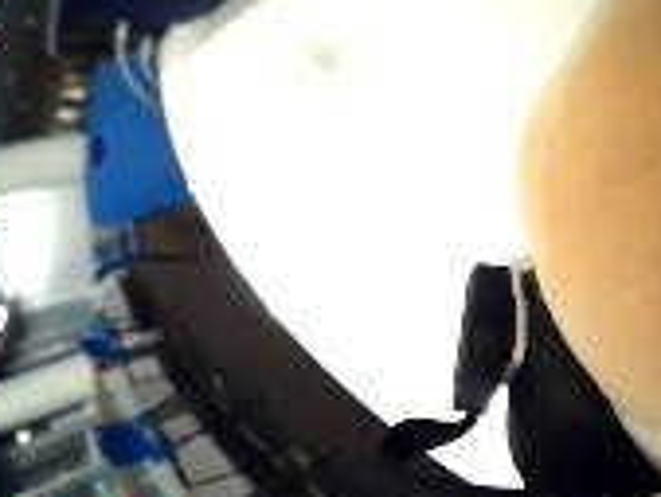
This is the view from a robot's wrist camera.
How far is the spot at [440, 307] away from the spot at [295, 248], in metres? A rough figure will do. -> Approx. 0.07 metres.
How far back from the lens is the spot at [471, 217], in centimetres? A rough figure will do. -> Approx. 8 centimetres.
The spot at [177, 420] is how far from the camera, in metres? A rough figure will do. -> Approx. 2.04 metres.
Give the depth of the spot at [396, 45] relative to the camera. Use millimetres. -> Approx. 83 millimetres.
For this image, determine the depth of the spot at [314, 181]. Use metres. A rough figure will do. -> Approx. 0.12 metres.
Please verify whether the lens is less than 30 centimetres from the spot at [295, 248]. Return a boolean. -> True
